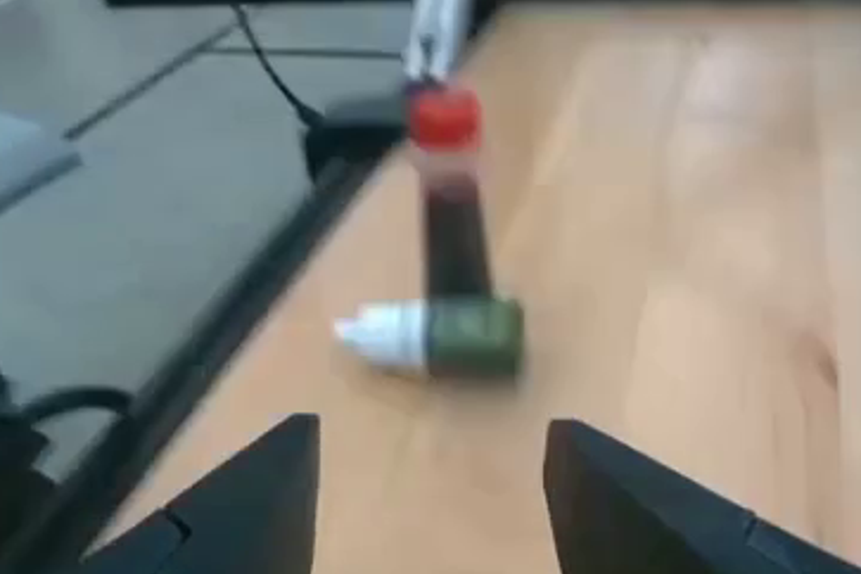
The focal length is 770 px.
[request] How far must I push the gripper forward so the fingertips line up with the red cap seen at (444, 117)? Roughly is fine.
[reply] Around 8 centimetres to go.
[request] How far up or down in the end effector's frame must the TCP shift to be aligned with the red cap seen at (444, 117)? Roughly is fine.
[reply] You'd move 4 centimetres up.
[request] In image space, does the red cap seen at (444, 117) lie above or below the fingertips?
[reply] In the picture, the red cap seen at (444, 117) is above the fingertips.
